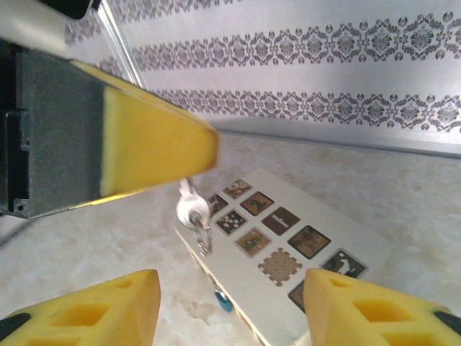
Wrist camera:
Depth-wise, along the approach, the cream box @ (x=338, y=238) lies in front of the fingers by 0.205 metres.
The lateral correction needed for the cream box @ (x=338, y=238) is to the right.
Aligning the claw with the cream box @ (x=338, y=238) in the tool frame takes 0.131 metres right and 0.144 metres down.
